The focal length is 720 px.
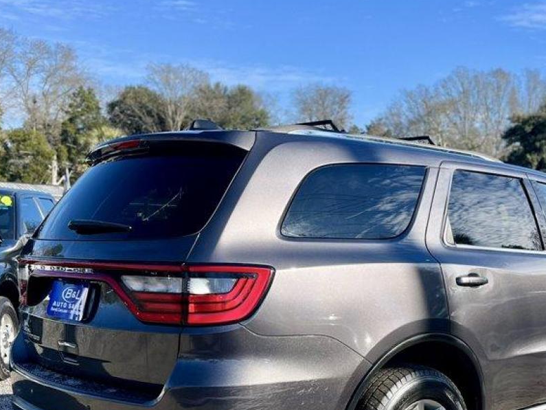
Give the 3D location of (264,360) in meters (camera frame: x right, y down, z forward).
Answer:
(-0.03, 0.58, 2.67)

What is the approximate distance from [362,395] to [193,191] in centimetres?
110

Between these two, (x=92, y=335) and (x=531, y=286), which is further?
(x=531, y=286)

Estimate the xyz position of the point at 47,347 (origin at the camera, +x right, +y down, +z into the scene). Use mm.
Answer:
(-1027, 656, 3399)

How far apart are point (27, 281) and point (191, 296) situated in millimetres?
1275

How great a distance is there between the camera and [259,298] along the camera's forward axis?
2.72 meters

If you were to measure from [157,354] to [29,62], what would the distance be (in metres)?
53.2

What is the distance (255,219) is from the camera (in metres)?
2.87

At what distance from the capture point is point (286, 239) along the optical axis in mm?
2889

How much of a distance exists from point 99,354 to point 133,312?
0.96 feet

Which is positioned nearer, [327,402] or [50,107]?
[327,402]

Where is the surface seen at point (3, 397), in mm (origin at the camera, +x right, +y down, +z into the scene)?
(-2195, 1583, 6086)

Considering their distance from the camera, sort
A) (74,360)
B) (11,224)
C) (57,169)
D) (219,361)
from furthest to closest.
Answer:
(57,169)
(11,224)
(74,360)
(219,361)

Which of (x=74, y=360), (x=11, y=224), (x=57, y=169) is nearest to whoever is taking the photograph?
(x=74, y=360)

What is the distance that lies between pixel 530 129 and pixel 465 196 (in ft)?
133

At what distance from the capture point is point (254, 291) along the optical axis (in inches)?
107

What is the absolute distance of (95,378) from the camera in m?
3.07

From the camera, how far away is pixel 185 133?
3.28m

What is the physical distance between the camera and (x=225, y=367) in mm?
2642

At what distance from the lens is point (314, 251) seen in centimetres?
290

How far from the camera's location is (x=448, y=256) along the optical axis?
3352 millimetres

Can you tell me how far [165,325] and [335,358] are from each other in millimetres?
668
